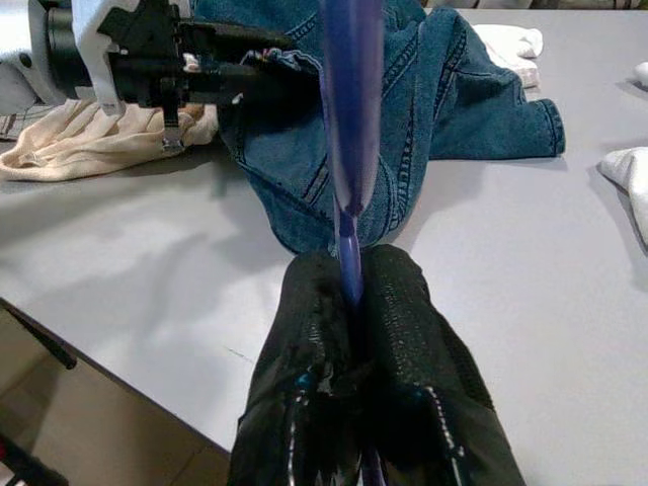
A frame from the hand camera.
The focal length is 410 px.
nearer the camera? pixel (88,332) or pixel (467,99) Answer: The closer one is pixel (88,332).
Give me the direct distance from the jeans located at (405,122) to pixel (467,99). Use centimeters. Answer: It's about 7.9cm.
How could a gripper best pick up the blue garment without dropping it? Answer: Pinch a thick fold firmly, then lift slowly.
Looking at this photo, would you say pixel (169,29) is nearer to the camera than the jeans located at (405,122)? Yes or no? Answer: yes
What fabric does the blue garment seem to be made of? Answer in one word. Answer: Denim
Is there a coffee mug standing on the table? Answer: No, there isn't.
Quick check: how far is pixel (554,228) from pixel (224,107), in centimeters? Answer: I get 24.5cm.
